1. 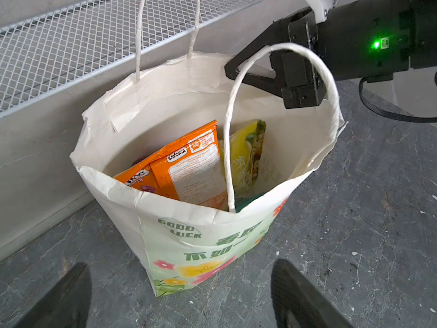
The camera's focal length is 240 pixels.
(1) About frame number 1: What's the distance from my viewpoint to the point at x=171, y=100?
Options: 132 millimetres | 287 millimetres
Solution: 287 millimetres
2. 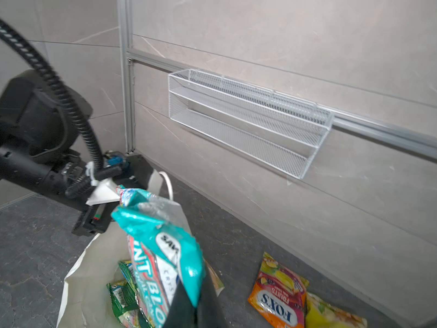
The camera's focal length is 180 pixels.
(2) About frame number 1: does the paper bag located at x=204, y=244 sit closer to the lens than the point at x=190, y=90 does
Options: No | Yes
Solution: Yes
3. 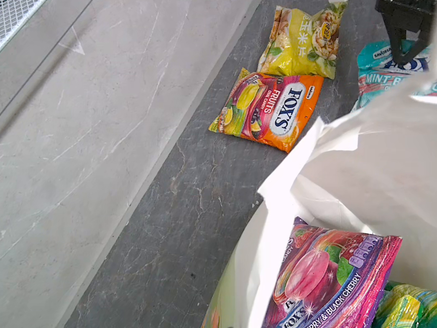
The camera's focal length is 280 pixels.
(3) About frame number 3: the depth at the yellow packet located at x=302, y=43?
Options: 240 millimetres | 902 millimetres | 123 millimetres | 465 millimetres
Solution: 465 millimetres
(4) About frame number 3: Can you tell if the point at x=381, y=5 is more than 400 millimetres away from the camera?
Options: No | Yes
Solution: No
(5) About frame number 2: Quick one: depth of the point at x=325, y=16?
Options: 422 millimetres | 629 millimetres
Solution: 422 millimetres
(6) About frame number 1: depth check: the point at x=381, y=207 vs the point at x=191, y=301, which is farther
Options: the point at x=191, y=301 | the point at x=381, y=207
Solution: the point at x=381, y=207
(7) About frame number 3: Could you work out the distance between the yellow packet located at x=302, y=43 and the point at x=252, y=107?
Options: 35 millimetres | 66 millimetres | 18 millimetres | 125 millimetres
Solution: 125 millimetres
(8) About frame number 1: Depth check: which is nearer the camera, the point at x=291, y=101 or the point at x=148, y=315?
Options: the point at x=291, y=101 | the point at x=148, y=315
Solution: the point at x=291, y=101
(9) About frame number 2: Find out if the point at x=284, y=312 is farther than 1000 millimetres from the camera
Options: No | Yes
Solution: No
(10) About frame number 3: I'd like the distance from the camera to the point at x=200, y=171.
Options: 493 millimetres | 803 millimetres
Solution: 493 millimetres
